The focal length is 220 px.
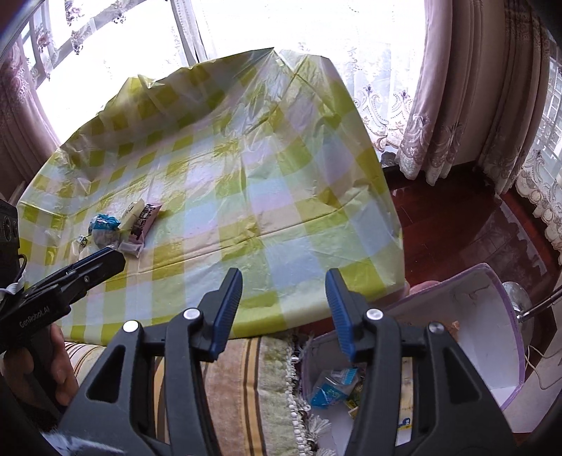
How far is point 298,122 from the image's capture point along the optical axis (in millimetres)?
337

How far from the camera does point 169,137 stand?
519mm

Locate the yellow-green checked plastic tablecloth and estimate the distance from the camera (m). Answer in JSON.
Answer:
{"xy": [267, 196], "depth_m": 0.313}

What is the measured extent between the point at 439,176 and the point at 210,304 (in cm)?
129.4

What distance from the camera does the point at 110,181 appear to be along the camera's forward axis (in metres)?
0.452

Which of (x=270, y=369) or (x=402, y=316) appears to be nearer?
(x=270, y=369)

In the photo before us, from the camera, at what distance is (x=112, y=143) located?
500 mm

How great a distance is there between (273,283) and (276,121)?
0.293m

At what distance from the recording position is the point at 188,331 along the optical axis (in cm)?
6.6

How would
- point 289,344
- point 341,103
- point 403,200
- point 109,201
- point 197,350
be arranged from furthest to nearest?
point 403,200
point 109,201
point 341,103
point 289,344
point 197,350

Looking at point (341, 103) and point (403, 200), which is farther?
point (403, 200)

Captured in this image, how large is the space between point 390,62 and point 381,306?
40.32 inches

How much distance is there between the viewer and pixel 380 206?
24.1cm

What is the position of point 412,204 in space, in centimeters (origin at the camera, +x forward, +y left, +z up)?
(105.1, -71.5, 7.8)

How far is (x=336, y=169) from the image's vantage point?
0.284 m

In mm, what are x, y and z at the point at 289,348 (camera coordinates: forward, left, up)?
(205, -6, -142)

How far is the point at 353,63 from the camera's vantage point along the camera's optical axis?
0.668 meters

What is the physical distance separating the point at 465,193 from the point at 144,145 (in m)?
1.690
